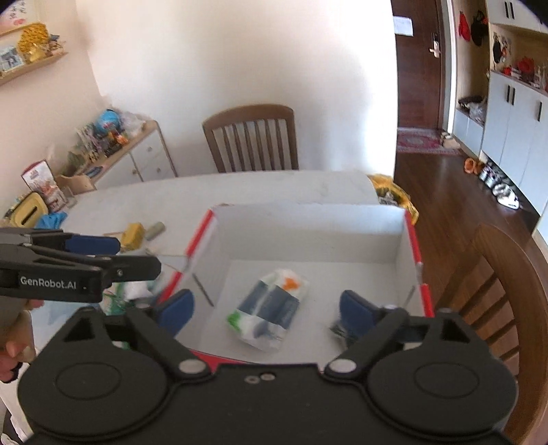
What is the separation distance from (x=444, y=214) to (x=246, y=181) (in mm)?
1505

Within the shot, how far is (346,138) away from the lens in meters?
1.207

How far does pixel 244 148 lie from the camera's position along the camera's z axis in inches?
50.07

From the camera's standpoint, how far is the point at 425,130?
7.899 feet

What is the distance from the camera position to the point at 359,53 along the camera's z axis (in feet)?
2.923

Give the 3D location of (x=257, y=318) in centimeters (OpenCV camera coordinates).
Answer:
(-1.4, 10.3, 30.0)

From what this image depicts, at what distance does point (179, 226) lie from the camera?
1.784 ft

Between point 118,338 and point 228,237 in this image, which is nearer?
point 118,338

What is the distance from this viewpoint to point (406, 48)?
184.2cm

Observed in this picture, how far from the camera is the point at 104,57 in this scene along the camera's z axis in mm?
975

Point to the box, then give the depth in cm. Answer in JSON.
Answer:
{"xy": [308, 223], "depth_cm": 35.5}

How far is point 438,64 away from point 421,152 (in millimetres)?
1145

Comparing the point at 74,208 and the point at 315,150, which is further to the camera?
the point at 315,150

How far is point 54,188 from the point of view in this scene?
0.751 meters

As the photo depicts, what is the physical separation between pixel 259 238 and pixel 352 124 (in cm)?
103.6

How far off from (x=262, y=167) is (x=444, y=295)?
106.4 centimetres

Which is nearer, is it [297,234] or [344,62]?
[297,234]

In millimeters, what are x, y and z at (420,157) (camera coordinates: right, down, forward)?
(1440, -721, 2032)
